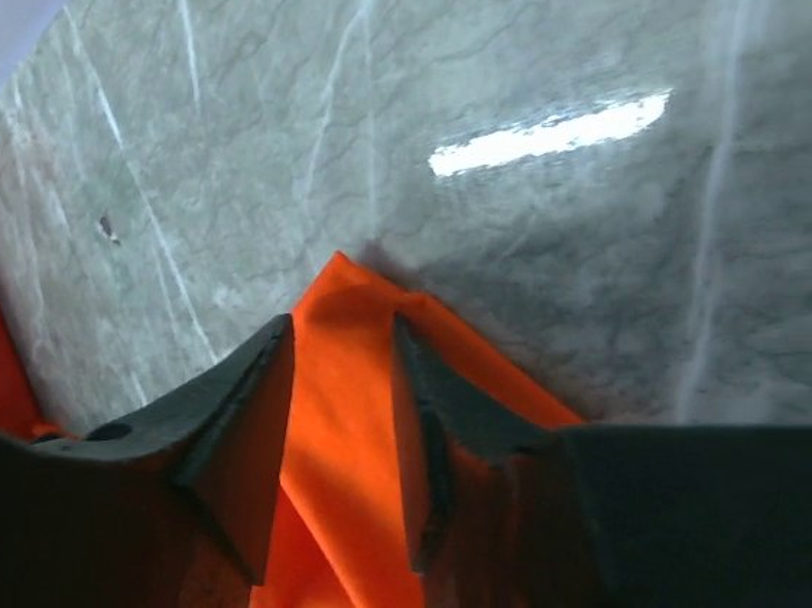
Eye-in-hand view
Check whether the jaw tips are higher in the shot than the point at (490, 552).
yes
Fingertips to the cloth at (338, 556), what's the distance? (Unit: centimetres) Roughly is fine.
~7 centimeters
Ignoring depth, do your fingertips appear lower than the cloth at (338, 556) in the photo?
no
